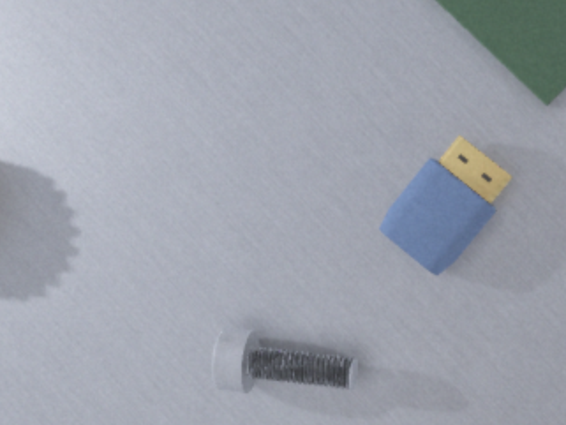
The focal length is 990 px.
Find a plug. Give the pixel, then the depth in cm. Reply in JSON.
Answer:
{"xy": [445, 205], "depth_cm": 27.9}

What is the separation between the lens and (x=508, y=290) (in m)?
0.287

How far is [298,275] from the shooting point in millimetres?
303

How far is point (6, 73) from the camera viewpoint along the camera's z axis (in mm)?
328

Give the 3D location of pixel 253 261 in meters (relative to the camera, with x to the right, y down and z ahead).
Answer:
(-0.009, 0.015, 0.307)

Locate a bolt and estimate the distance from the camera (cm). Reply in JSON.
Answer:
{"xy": [274, 365], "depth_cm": 29.2}

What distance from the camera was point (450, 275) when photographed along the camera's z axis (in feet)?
0.955

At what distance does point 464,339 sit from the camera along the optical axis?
29.0 centimetres

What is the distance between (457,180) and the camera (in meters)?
0.278

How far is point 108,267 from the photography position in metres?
0.319

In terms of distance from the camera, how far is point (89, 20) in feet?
1.050
